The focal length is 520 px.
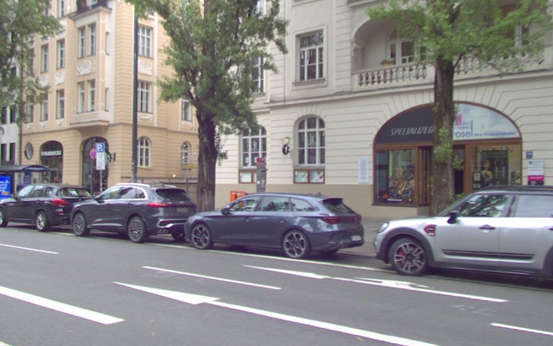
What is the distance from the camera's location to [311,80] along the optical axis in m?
24.9

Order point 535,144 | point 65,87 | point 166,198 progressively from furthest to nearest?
point 65,87
point 535,144
point 166,198

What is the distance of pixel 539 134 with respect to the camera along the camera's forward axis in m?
19.7

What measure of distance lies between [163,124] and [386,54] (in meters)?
19.4

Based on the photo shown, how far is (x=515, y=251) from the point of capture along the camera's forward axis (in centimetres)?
875

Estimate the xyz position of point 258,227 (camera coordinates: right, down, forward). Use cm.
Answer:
(-42, 122, 1201)

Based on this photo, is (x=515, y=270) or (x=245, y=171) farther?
(x=245, y=171)

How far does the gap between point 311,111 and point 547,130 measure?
9.60 m

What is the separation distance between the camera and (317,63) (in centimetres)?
2990

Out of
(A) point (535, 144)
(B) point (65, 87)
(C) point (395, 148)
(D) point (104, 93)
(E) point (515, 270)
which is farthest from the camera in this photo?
(B) point (65, 87)

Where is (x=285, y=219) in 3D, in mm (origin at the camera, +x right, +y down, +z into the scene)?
(185, 983, 11712)

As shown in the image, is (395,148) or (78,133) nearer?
(395,148)

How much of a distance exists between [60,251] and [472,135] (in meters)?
15.9

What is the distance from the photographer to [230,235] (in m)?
12.4

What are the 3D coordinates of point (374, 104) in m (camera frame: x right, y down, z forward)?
(4.16, -2.88, 23.26)

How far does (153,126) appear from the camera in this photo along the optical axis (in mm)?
37616

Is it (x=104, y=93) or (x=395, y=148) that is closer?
(x=395, y=148)

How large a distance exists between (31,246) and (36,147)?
108 feet

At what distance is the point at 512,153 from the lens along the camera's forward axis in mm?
21522

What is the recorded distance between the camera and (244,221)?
1231cm

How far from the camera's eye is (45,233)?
16753 millimetres

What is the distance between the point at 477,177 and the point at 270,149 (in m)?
10.5

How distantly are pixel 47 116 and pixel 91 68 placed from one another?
1184 centimetres
